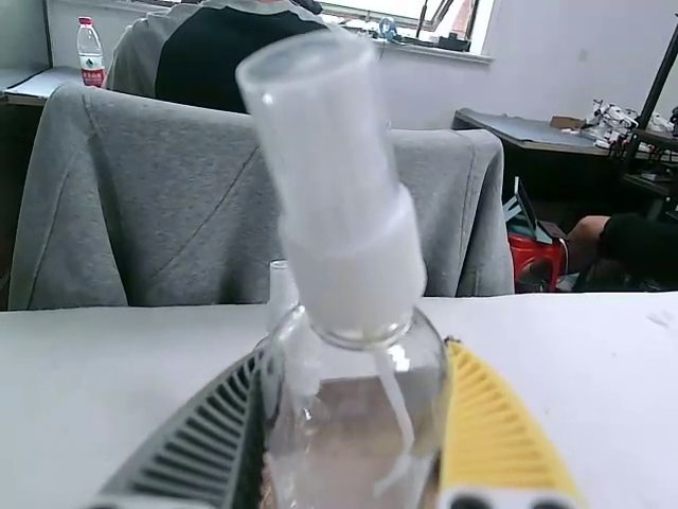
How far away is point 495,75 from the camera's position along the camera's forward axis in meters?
2.01

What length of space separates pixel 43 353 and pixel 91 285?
0.09 meters

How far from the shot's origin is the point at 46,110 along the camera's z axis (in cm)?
42.1

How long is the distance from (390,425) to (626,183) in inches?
68.60

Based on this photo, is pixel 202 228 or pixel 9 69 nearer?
pixel 202 228

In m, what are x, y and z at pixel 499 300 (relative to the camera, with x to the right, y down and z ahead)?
(0.186, 0.052, 0.560)

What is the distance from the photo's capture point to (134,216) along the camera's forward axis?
1.549 ft

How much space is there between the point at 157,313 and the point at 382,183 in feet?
1.43

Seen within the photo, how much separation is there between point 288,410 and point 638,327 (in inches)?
22.19

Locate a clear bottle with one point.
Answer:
(355, 425)

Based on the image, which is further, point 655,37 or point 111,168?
point 655,37

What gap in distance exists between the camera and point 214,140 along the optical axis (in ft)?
1.46

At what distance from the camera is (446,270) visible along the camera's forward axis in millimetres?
583

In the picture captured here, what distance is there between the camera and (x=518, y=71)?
6.647 ft

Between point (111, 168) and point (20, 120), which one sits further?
point (20, 120)

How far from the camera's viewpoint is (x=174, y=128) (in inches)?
17.13

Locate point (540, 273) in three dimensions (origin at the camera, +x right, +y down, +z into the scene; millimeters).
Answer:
(594, 50, 1421)

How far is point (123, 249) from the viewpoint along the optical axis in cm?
49.1
